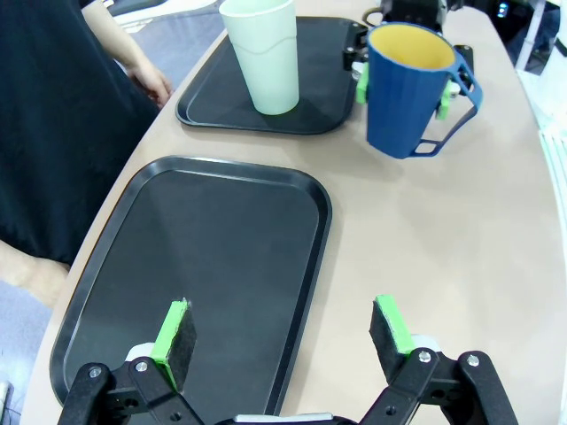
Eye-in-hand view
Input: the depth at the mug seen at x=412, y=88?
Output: Roughly 22.5 centimetres.
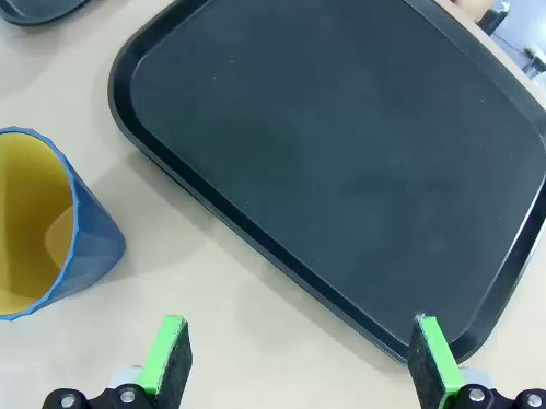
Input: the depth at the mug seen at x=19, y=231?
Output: Roughly 20.1 centimetres.
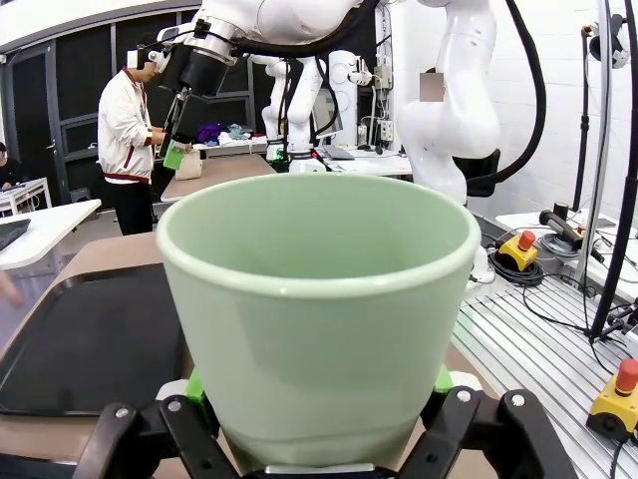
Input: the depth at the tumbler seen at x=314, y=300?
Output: Roughly 6.1 centimetres.
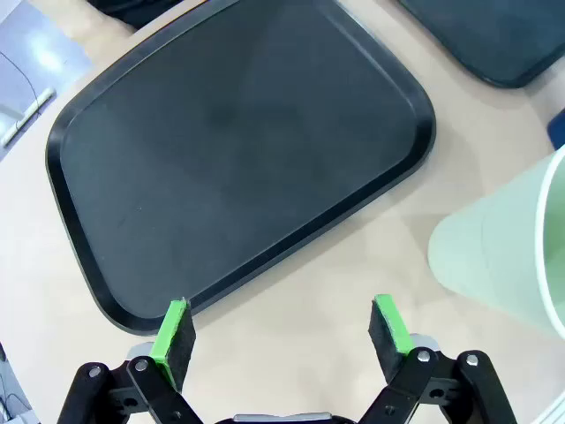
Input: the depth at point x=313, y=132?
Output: Roughly 25.9 centimetres.
